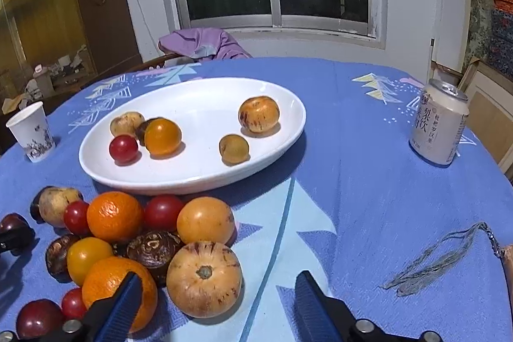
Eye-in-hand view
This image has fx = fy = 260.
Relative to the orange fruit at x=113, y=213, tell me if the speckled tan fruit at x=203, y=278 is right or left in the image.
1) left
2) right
2) right
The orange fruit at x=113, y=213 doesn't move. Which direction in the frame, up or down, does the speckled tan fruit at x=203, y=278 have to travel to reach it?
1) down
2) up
2) up
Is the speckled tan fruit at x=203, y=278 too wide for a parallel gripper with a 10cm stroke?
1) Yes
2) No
2) No
